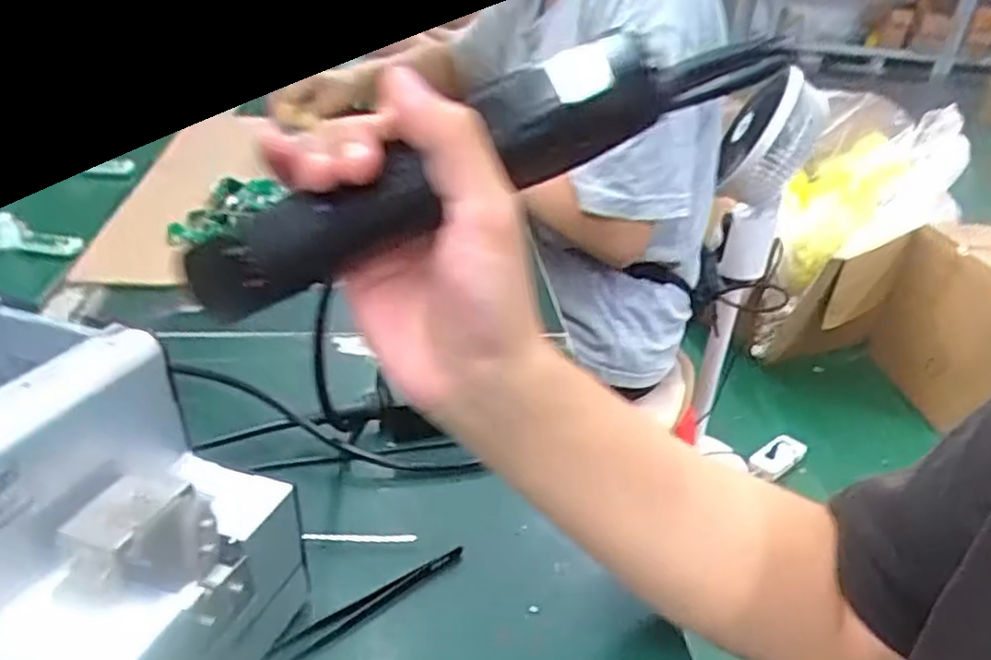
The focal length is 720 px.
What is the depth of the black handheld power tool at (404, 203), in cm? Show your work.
Edge pixels: (187, 284), (657, 67)
Actual size parallel to the image plane ≈ 20.3 cm
Size in the image = √((657 - 187)² + (284 - 67)²) = 518 px
Depth = focal length × actual size / size in the image = 720 × 20.3 / 518 = 28.2 cm
